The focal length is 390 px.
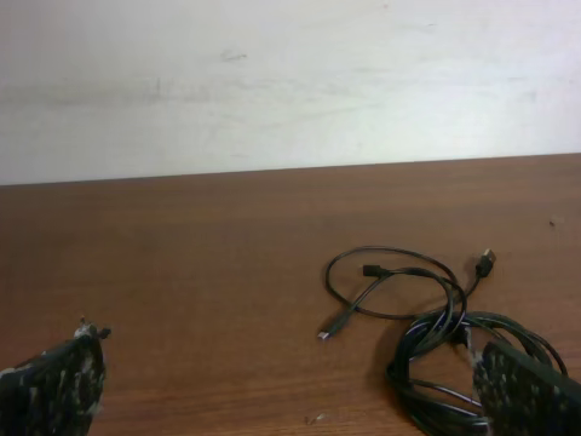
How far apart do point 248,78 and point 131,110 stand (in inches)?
6.90

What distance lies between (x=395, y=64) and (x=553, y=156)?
0.315 m

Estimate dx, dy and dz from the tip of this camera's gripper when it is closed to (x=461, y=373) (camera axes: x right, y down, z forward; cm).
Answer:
(12.6, 8.1, 19.1)

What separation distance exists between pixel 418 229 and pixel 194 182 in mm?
333

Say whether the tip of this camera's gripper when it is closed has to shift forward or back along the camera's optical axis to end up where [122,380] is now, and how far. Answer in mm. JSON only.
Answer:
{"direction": "forward", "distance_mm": 198}

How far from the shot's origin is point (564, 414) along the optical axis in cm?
6.7

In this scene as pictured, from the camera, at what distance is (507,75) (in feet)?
1.887

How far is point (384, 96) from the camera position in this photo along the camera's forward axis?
0.580 meters

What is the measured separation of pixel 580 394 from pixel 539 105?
0.663 metres

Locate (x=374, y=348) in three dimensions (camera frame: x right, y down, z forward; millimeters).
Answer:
(67, 103, 310)

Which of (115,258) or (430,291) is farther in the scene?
(115,258)

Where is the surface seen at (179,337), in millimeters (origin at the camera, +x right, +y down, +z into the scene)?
(-92, 100, 329)

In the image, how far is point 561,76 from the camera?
22.81 inches

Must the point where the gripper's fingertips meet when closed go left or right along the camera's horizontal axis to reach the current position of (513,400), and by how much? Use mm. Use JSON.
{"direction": "right", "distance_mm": 46}

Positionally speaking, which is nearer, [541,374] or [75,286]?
[541,374]

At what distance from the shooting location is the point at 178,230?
0.477 meters

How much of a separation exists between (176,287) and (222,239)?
89 millimetres

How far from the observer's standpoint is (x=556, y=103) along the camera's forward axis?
59.9cm

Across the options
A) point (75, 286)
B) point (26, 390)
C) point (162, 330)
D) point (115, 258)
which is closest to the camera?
point (26, 390)

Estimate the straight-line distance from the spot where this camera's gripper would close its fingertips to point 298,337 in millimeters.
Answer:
237

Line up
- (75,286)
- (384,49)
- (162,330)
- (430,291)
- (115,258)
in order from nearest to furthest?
1. (162,330)
2. (430,291)
3. (75,286)
4. (115,258)
5. (384,49)

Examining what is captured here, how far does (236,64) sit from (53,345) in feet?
1.329

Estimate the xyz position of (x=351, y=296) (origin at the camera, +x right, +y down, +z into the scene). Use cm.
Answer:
(5.7, 7.3, 36.6)

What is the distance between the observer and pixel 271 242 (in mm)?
448

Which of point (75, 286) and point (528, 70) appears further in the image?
point (528, 70)

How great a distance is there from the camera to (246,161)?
61.7 cm

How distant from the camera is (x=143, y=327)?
0.341m
